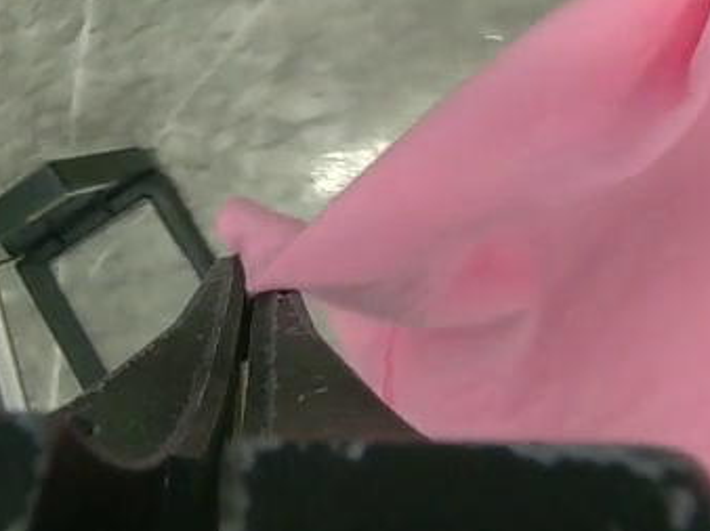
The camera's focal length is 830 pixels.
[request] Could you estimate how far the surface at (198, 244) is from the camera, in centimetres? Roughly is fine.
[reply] 30cm from the camera.
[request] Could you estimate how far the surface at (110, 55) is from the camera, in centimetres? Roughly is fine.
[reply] 30cm from the camera.
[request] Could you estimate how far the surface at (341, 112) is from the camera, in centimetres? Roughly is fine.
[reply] 29cm from the camera.
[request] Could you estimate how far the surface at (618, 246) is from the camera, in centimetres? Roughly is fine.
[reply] 27cm from the camera.
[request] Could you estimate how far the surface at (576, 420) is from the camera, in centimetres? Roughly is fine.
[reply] 28cm from the camera.
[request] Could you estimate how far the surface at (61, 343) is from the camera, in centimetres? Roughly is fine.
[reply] 31cm from the camera.
